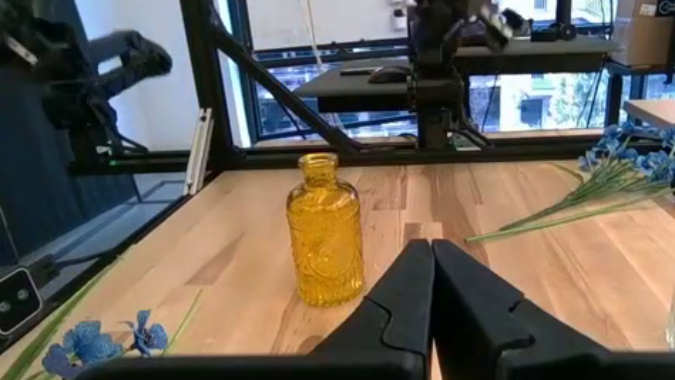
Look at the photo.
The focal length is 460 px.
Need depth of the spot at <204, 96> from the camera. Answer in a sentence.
I'd estimate 77.3 centimetres.
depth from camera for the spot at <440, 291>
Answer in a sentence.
I'd say 8.5 centimetres.
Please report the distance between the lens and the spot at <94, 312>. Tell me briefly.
Estimated at 44.7 centimetres.
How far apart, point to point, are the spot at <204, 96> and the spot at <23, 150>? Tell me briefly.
About 201.4 centimetres.
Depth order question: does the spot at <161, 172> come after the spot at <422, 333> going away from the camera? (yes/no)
Yes
